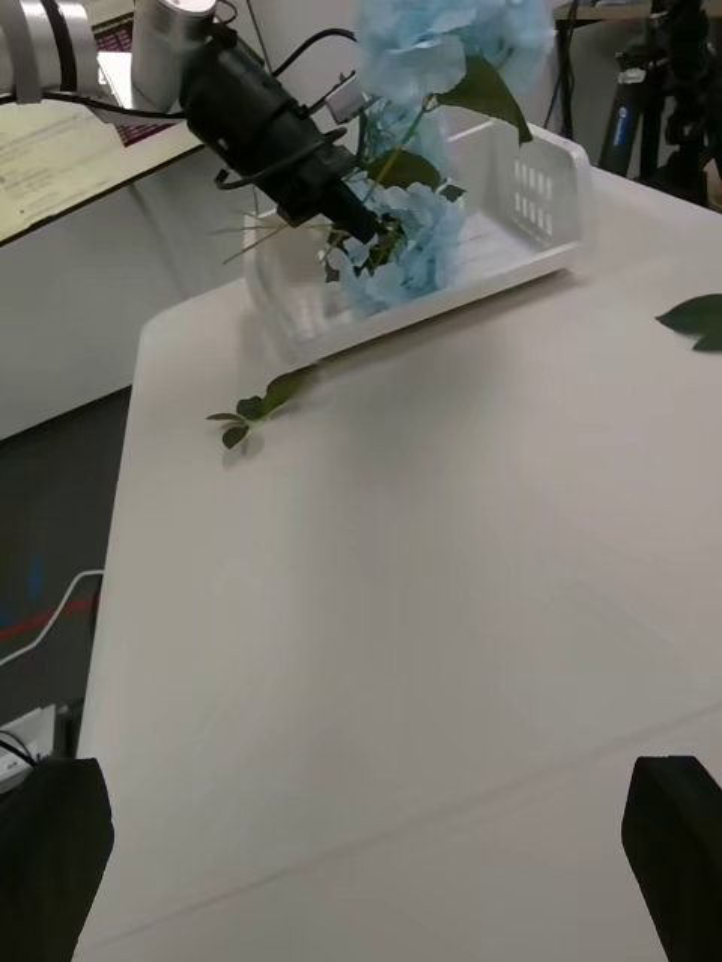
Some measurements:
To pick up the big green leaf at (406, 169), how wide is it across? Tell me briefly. I'd say 0.035 meters.
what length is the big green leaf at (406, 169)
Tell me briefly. Somewhere around 0.070 meters.
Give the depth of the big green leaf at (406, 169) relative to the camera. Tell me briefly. 0.590 meters or so.
